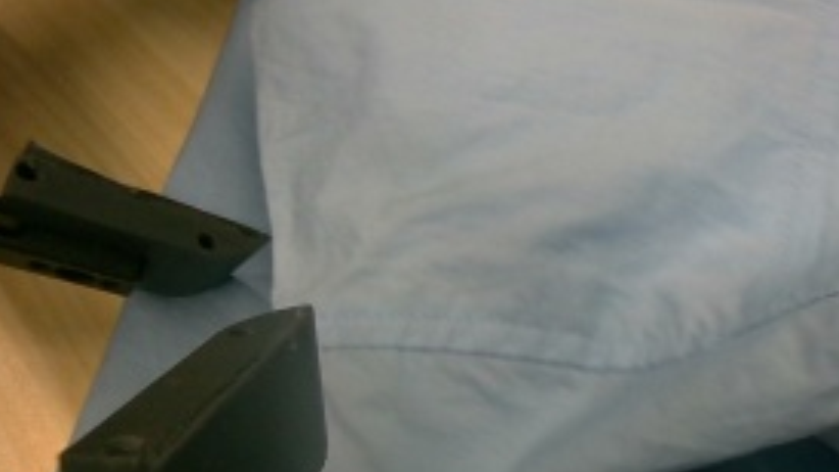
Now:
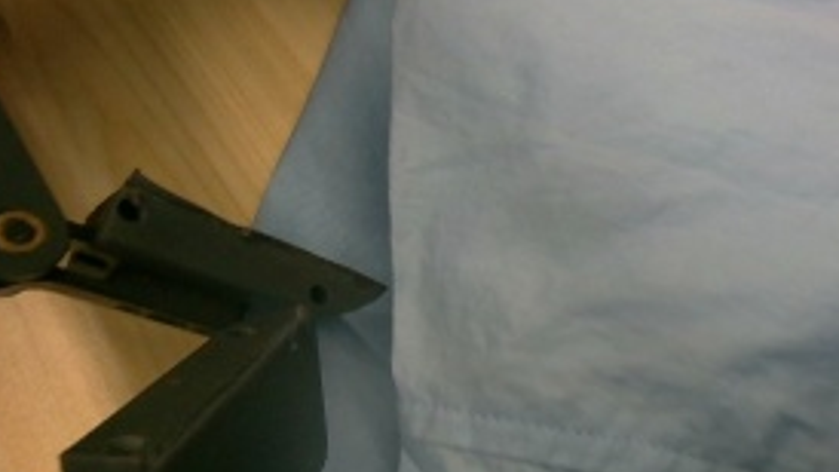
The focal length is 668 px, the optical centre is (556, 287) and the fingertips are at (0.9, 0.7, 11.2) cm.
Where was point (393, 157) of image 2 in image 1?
[261, 134]
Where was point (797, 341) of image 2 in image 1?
[596, 218]
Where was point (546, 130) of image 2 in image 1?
[380, 90]
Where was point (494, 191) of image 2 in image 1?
[342, 143]
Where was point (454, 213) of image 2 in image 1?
[313, 166]
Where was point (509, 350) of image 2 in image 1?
[362, 259]
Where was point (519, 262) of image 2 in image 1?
[366, 192]
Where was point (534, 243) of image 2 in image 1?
[377, 176]
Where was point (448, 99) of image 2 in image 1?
[300, 80]
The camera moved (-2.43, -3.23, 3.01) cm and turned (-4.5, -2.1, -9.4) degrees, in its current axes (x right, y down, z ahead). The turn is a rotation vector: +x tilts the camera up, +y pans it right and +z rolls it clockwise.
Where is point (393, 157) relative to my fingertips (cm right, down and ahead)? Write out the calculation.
Same point in image 1: (261, 134)
Lens distortion: small
With the camera's turn undone = (261, 134) rotated by (4.5, 2.1, 9.4) degrees = (316, 36)
Disparity in y = 36 - 157 = -121 px
Pixels from centre = 36 - 287 = -251 px
Depth = (focal length × move down - pixels from centre × move ahead) / disparity = (668 × (-3.23) - (-251) × 3.01) / (-121) = (-2157.64 - (-755.51)) / (-121) = -1402.13 / (-121) = 11.6 cm
Right of the camera = (x - centre x) × depth / focal length = (393 - 556) × 11.6 / 668 = -2.8 cm
Down from the camera = (y - centre y) × depth / focal length = (157 - 287) × 11.6 / 668 = -2.3 cm
Offset = (right, down, depth) - fingertips = (-2.8, -2.3, 11.6) - (0.9, 0.7, 11.2) = (-3.7, -3.0, 0.4) cm
Between the fingers? no
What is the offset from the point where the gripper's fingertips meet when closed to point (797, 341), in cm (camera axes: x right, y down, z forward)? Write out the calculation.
Same point in image 1: (596, 218)
Lens distortion: small
With the camera's turn undone = (596, 218) rotated by (4.5, 2.1, 9.4) degrees = (636, 174)
Disparity in y = 174 - 341 = -167 px
Pixels from centre = 174 - 287 = -113 px
Depth = (focal length × move down - pixels from centre × move ahead) / disparity = (668 × (-3.23) - (-113) × 3.01) / (-167) = (-2157.64 - (-340.13)) / (-167) = -1817.51 / (-167) = 10.9 cm
Right of the camera = (x - centre x) × depth / focal length = (797 - 556) × 10.9 / 668 = 3.9 cm
Down from the camera = (y - centre y) × depth / focal length = (341 - 287) × 10.9 / 668 = 0.9 cm
Offset = (right, down, depth) - fingertips = (3.9, 0.9, 10.9) - (0.9, 0.7, 11.2) = (3.0, 0.2, -0.3) cm
Between the fingers? maybe
